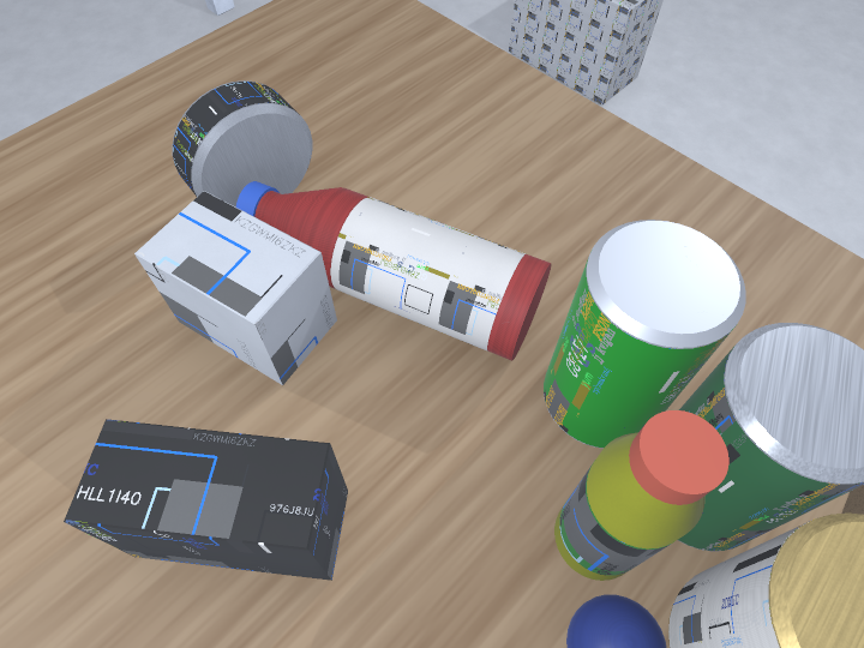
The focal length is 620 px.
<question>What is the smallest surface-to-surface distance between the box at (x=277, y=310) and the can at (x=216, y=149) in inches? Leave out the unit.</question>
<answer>1.0</answer>
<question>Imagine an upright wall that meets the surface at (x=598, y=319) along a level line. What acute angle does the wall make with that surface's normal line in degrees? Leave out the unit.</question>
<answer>90</answer>
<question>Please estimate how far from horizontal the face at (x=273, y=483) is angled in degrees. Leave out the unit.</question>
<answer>0</answer>
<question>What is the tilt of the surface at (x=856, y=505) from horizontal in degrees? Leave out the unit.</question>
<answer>90</answer>
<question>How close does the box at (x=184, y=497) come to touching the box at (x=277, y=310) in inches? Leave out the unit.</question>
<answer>2.2</answer>
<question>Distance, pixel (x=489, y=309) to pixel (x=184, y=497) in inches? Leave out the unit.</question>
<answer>6.8</answer>
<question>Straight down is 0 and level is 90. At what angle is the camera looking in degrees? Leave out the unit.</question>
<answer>31</answer>
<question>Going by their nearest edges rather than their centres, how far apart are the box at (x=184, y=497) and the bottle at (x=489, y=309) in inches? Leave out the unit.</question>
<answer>3.9</answer>
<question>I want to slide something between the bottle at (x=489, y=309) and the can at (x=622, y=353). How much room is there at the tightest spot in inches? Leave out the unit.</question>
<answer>0.8</answer>
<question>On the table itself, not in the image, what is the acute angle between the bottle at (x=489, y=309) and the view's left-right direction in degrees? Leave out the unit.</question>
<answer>25</answer>
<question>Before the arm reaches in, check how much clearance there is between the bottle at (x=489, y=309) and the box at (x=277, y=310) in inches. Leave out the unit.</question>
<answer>0.2</answer>
